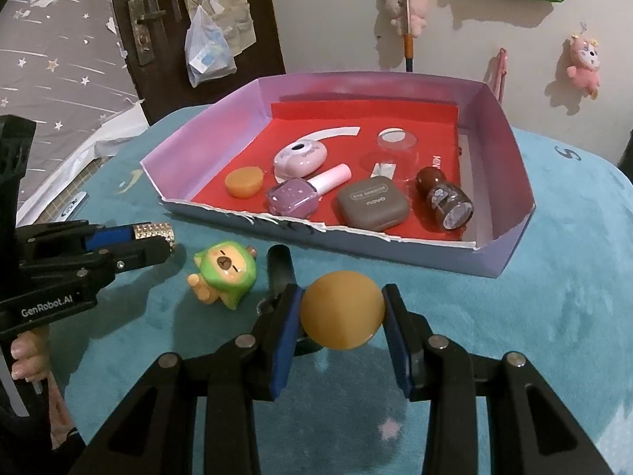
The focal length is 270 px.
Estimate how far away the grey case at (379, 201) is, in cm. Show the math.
True size ≈ 4.8 cm
Endpoints: (343, 216), (402, 193)
Size in the image = √((402 - 343)² + (216 - 193)²) = 63 px
Depth = focal length × true size / size in the image = 270 × 4.8 / 63 = 20.6 cm
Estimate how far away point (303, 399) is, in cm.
12.3
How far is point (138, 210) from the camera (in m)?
0.267
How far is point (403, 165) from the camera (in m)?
0.253
